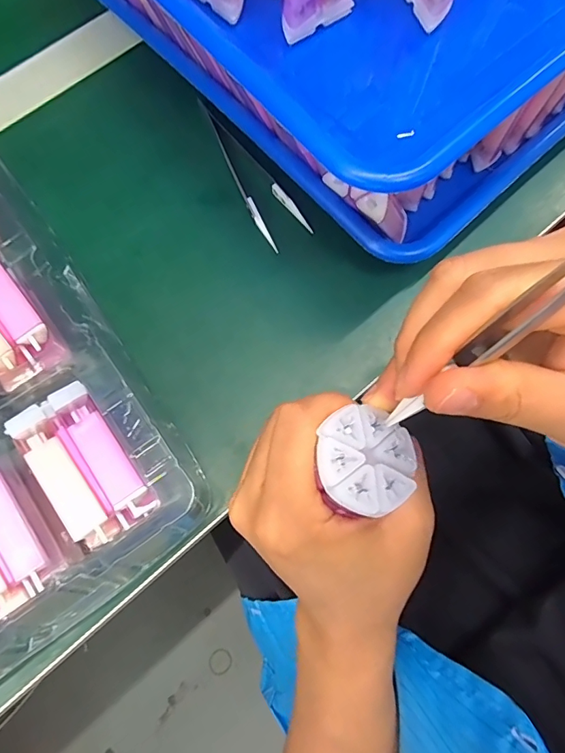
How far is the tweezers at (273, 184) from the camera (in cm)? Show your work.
Edges: (198, 100), (312, 234)
Real size parallel to the image plane ≈ 11.5 cm
Size in pixels = √((312 - 198)² + (234 - 100)²) = 176 px
Focal length ≈ 460 px
Distance = focal length × real size / size in pixels = 460 × 11.5 / 176 = 30.1 cm
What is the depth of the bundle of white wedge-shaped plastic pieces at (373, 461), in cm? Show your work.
Edges: (365, 405), (366, 518)
Real size parallel to the image plane ≈ 4.2 cm
Size in pixels = √((366 - 365)² + (518 - 405)²) = 113 px
Distance = focal length × real size / size in pixels = 460 × 4.2 / 113 = 17.1 cm
